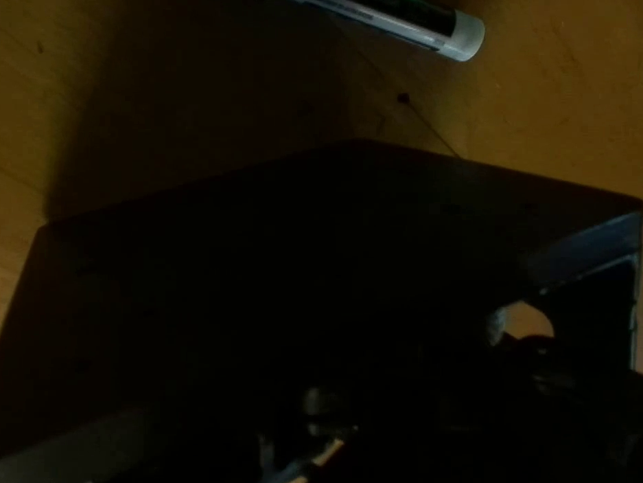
Q: From the viewpoint of this shot, is the marker at x=400, y=14 under 11 centimetres away? Answer in JSON.
A: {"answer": false}
Q: I'm trying to figure out if pixel x=372, y=117 or pixel x=185, y=17 is closer to the camera. Which? Answer in JSON.
A: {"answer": "pixel x=185, y=17"}
Q: Distance of pixel x=32, y=116 relative to the marker at x=400, y=14 (cm)? Answer in JSON.
A: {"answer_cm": 14.3}
Q: Give the depth of pixel x=75, y=23 relative to the camera. In cm, please. Answer in JSON.
A: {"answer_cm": 17.1}
